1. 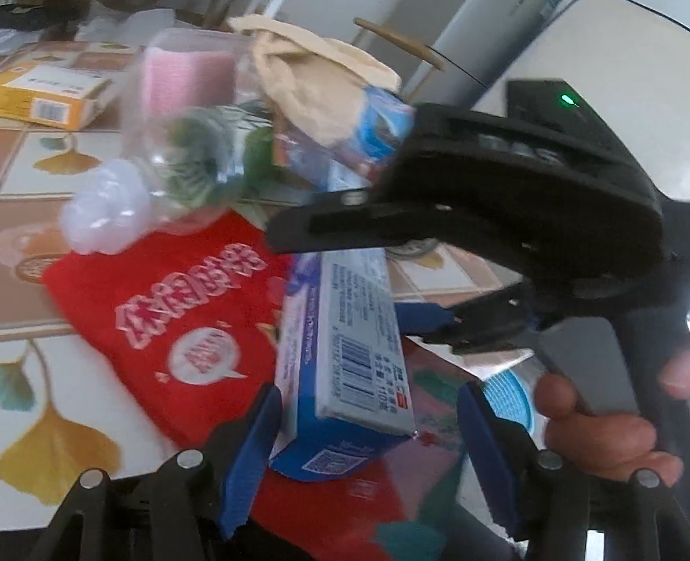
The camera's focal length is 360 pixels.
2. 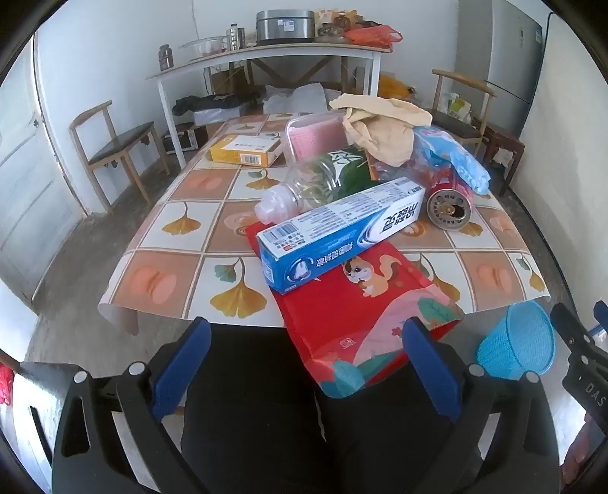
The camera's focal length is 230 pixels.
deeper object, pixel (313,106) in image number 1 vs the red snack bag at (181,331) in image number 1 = pixel (313,106) in image number 1
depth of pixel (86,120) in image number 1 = 20.8 centimetres
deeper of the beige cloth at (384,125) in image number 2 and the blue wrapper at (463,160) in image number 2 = the beige cloth
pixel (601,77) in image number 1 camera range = 115.5 centimetres
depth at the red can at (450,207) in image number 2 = 23.7 centimetres
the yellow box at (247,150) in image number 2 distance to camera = 34.9 centimetres
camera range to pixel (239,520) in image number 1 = 6.7 centimetres
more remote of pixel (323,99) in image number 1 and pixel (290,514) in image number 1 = pixel (323,99) in image number 1
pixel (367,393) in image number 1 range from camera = 11.1 centimetres
